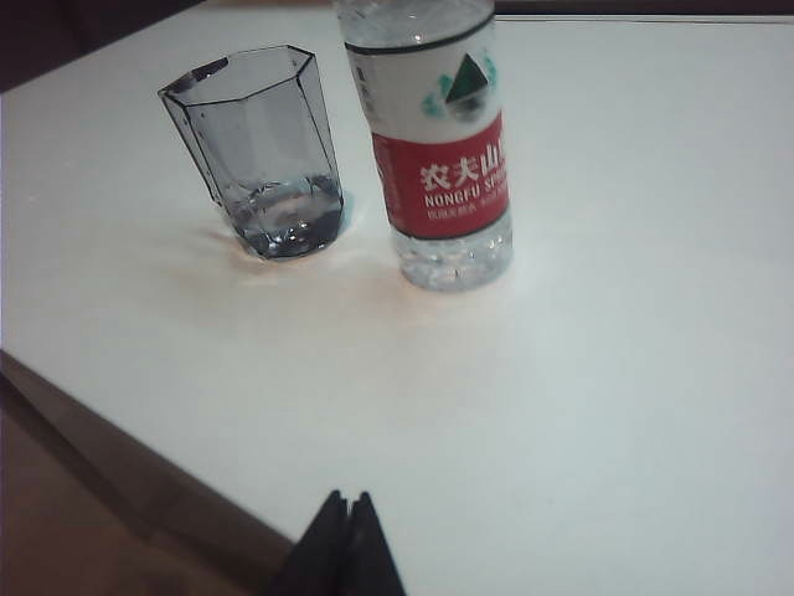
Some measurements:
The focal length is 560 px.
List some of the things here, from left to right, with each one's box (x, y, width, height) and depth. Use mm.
- gray glass cup: [159, 46, 185, 212]; 282 mm
- clear plastic water bottle: [335, 0, 177, 291]; 217 mm

